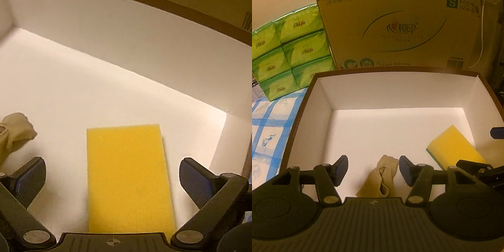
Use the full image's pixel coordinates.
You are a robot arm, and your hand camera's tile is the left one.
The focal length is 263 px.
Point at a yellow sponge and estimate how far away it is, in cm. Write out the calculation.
Position in the image: (129, 172)
Edge pixels: (87, 183), (169, 180)
Size in the image = sqrt((169 - 87)**2 + (183 - 180)**2) = 82 px
Physical size ~ 7.1 cm
Distance = focal length * physical size / size in the image = 263 * 7.1 / 82 = 22.8 cm
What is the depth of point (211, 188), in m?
0.099
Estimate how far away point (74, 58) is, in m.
0.341
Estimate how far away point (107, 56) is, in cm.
32.6
